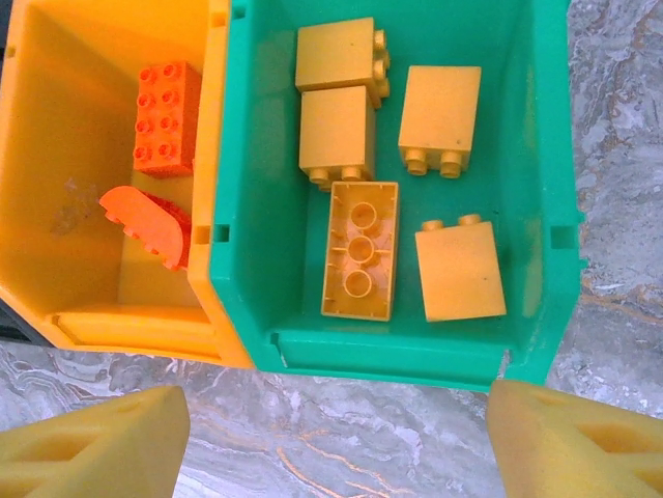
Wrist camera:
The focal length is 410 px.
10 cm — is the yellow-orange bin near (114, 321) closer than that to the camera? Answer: no
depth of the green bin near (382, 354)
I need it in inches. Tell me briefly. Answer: The green bin near (382, 354) is at a depth of 6.4 in.
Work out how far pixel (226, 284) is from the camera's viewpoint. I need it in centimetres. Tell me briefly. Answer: The camera is separated from pixel (226, 284) by 14.7 cm.
